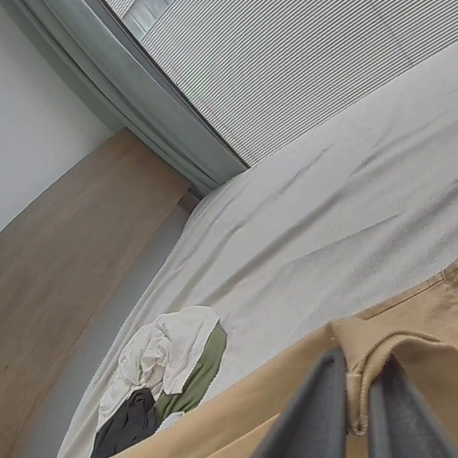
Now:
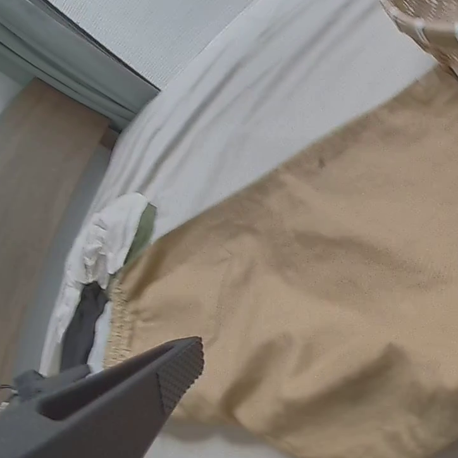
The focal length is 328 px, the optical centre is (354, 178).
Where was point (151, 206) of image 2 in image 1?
[221, 329]
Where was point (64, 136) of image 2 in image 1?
[143, 194]
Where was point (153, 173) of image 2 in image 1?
[229, 286]
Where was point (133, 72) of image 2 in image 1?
[223, 143]
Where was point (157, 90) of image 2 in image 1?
[244, 167]
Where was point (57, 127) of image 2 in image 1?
[138, 183]
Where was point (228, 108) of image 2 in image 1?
[323, 251]
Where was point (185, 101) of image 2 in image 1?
[274, 205]
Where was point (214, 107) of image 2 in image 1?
[306, 238]
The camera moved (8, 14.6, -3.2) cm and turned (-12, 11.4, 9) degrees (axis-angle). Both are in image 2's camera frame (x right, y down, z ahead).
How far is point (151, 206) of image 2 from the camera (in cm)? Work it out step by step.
In image 1: (221, 329)
Lens distortion: too large to triangulate
Depth by eye ≈ 55.5 cm
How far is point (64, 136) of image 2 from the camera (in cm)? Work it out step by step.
In image 1: (143, 194)
Lens distortion: too large to triangulate
Depth by eye ≈ 101.5 cm
